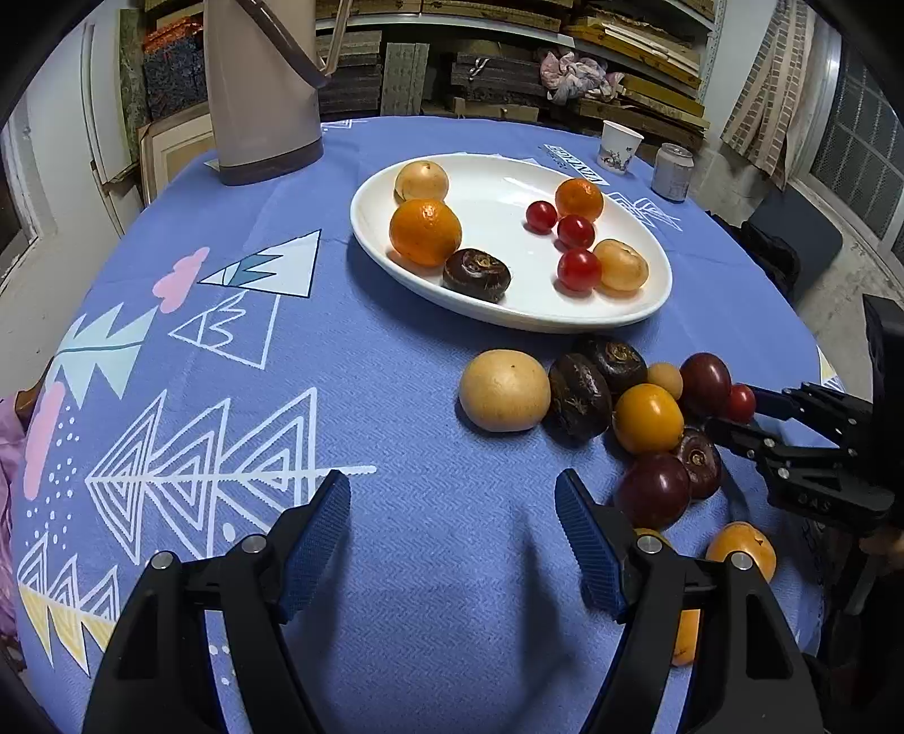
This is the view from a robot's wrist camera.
the large pale round fruit at pixel [504, 390] vs the paper cup at pixel [619, 145] nearer: The large pale round fruit
the large pale round fruit at pixel [504, 390]_width: 4 cm
depth reading for the can at pixel [673, 173]: 39 cm
distance the can at pixel [673, 173] to the large pale round fruit at pixel [504, 390]: 53 cm
